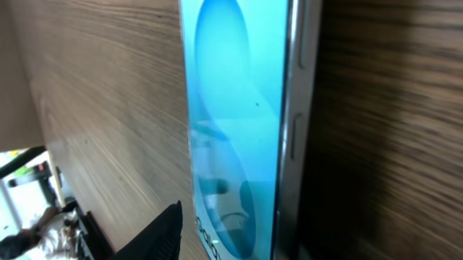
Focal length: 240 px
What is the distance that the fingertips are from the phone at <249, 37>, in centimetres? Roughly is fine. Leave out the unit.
7

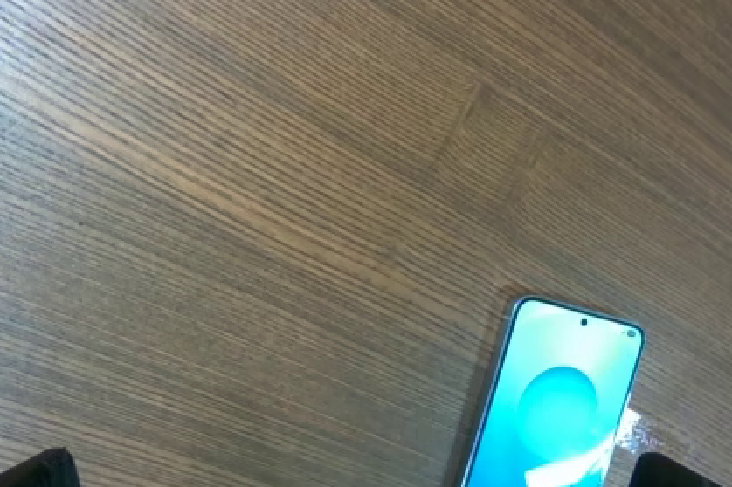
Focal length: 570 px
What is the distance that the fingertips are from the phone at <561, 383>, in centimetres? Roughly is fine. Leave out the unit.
18

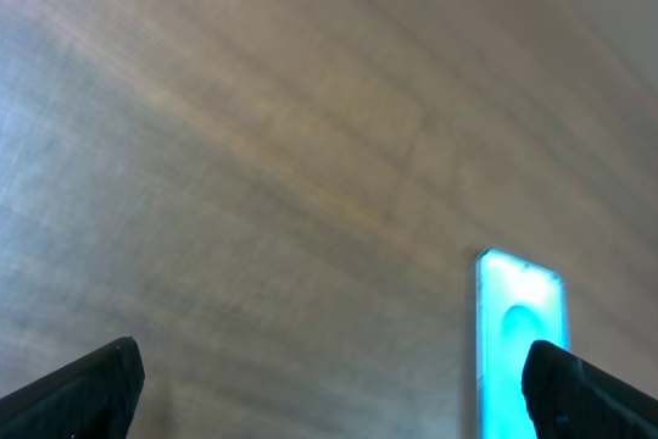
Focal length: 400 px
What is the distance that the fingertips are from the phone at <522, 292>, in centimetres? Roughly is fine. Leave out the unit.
17

